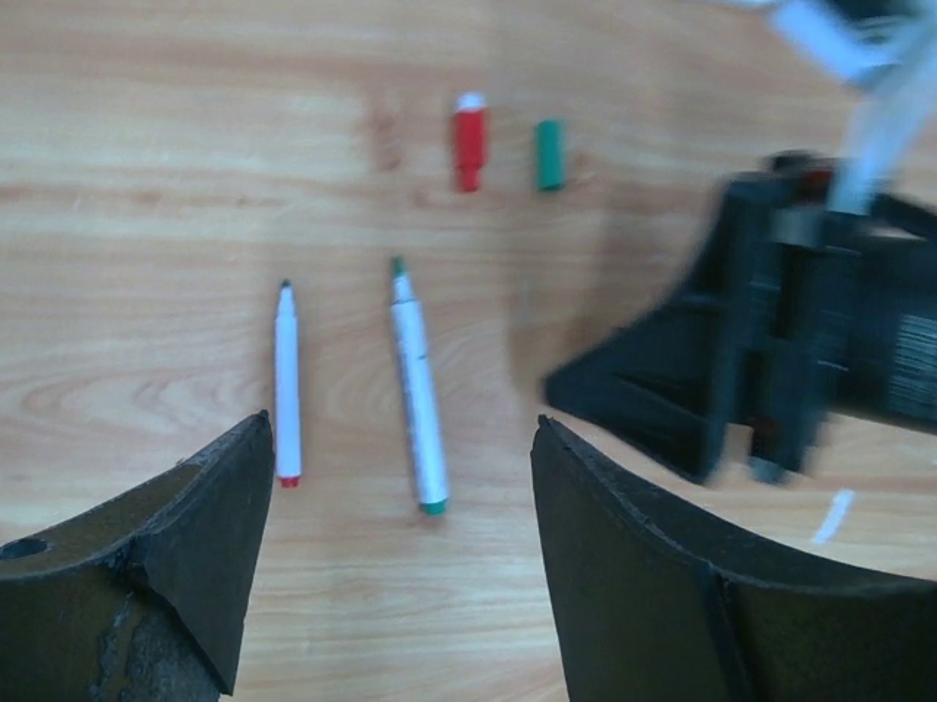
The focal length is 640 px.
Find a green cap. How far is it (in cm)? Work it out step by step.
Position in the image: (549, 154)
Edges: (549, 120), (549, 190)
Size in the image = 190 - 120 = 70 px
Actual size ≈ 3.2 cm
Distance = focal length * actual size / size in the image = 640 * 3.2 / 70 = 29.3 cm
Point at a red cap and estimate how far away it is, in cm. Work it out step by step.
Position in the image: (469, 141)
Edges: (469, 92), (469, 192)
Size in the image = 192 - 92 = 100 px
Actual size ≈ 4.2 cm
Distance = focal length * actual size / size in the image = 640 * 4.2 / 100 = 26.9 cm
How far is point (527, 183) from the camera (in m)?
0.289
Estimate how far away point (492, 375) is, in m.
0.286
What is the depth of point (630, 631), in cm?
8.5
